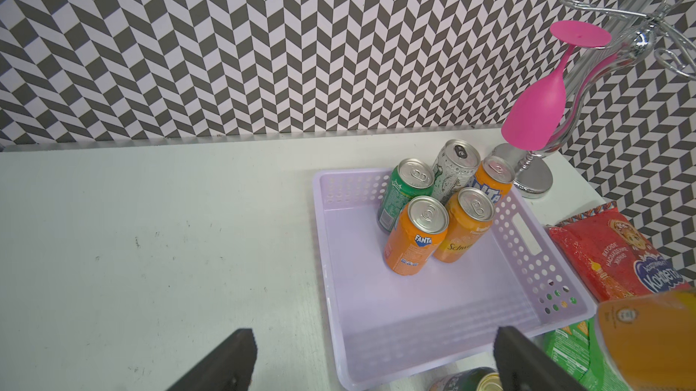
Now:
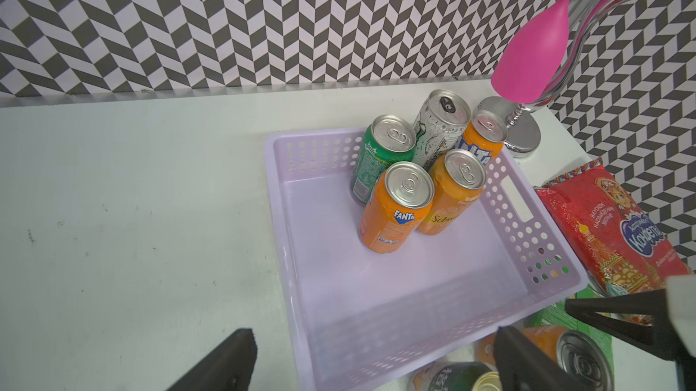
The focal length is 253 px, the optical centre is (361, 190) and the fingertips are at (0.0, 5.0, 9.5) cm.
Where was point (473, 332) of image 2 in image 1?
[483, 344]
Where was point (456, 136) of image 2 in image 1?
[468, 177]
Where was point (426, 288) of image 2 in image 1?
[442, 310]
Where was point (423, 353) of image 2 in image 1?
[437, 358]
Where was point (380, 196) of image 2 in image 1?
[404, 223]
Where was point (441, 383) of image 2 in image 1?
[452, 384]
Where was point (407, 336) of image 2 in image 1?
[424, 351]
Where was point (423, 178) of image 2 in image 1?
[440, 210]
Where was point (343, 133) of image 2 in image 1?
[374, 172]
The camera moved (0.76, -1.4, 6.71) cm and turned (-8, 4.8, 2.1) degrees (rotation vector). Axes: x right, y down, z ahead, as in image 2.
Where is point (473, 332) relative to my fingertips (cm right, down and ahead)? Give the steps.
Same point in image 1: (483, 344)
Lens distortion: small
With the camera's turn undone = (483, 344) rotated by (8, -4.8, -2.1) degrees = (455, 291)
Disparity in y = 291 - 332 = -41 px
Pixels from centre = 291 - 190 = 101 px
Depth = (focal length * move down - pixels from centre * move ahead) / disparity = (253 * (-1.4) - 101 * 6.71) / (-41) = (-354.2 - 677.71) / (-41) = -1031.91 / (-41) = 25.2 cm
Right of the camera ≈ 11.1 cm
Down from the camera ≈ 13.2 cm
Offset = (right, down, depth) - fingertips = (11.1, 13.2, 25.2) - (0.0, 5.0, 9.5) = (11.1, 8.2, 15.7) cm
Between the fingers? no
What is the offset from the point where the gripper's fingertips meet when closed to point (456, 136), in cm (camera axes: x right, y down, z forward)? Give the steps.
Same point in image 1: (468, 177)
Lens distortion: small
With the camera's turn undone = (468, 177) rotated by (8, -4.8, -2.1) degrees = (444, 139)
Disparity in x = 444 - 456 = -12 px
Pixels from centre = 444 - 361 = 83 px
Depth = (focal length * move right - pixels from centre * move ahead) / disparity = (253 * 0.76 - 83 * 6.71) / (-12) = (192.28 - 556.93) / (-12) = -364.65 / (-12) = 30.4 cm
Right of the camera ≈ 11.4 cm
Down from the camera ≈ -6.1 cm
Offset = (right, down, depth) - fingertips = (11.4, -6.1, 30.4) - (0.0, 5.0, 9.5) = (11.4, -11.1, 20.9) cm
Between the fingers? no
